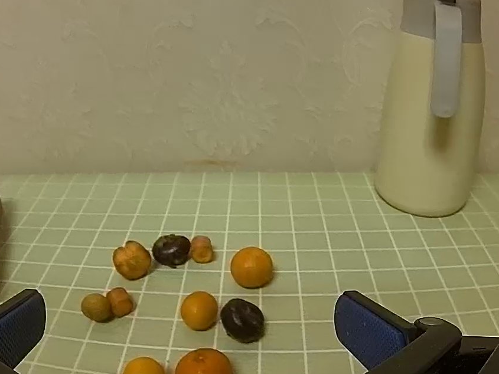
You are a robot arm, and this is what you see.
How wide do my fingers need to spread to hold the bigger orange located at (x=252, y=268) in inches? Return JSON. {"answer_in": 1.6}
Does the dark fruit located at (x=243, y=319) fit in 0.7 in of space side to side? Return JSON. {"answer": false}
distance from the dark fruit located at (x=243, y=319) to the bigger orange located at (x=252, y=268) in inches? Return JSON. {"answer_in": 2.5}
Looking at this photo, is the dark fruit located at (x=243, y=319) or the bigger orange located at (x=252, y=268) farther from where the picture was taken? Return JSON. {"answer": "bigger orange"}
